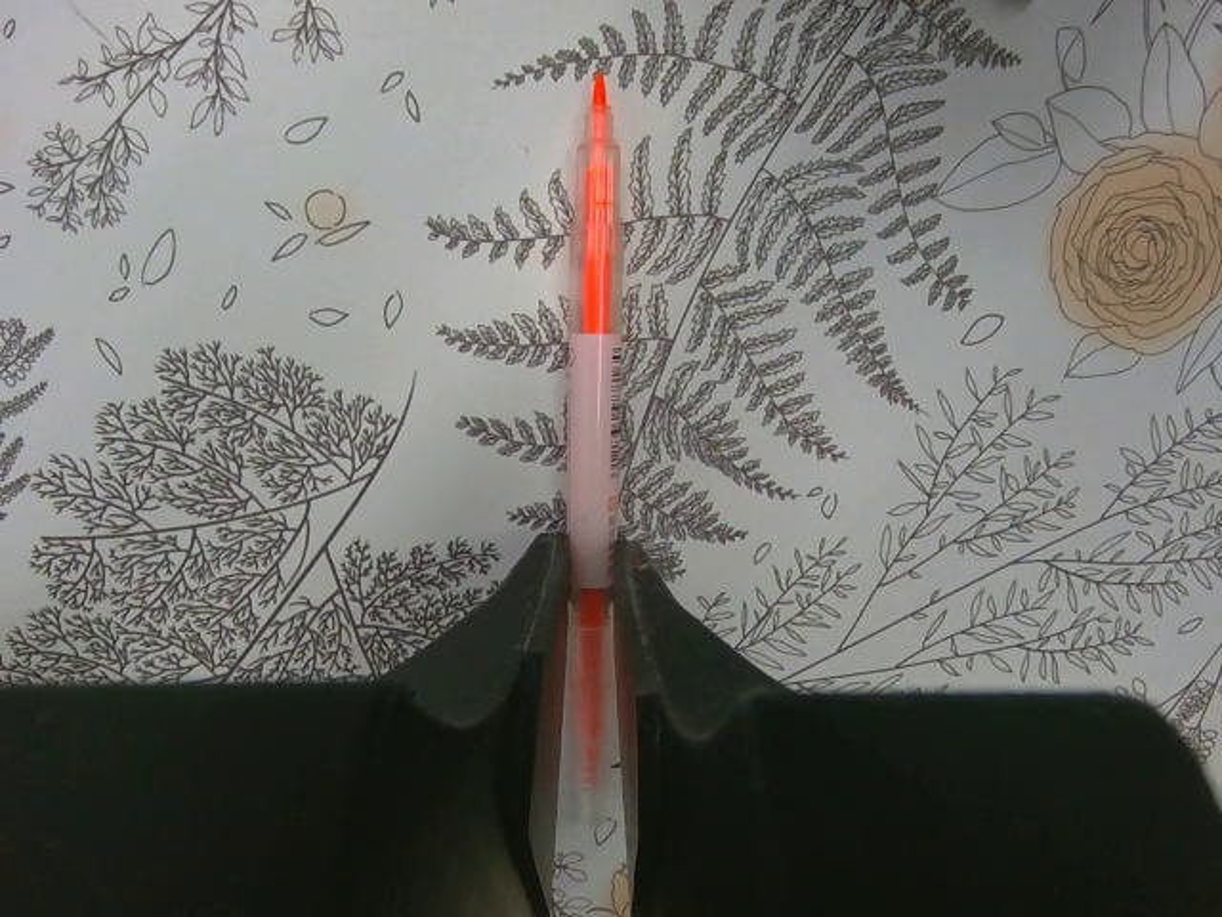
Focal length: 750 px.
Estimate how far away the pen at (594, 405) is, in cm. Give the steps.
True size ~ 14.1 cm
Edge pixels: (594, 77), (594, 778)
Size in the image = 778 - 77 = 701 px
Depth = focal length * true size / size in the image = 750 * 14.1 / 701 = 15.1 cm
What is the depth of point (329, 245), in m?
0.139
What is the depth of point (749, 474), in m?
0.152
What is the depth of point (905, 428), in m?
0.152
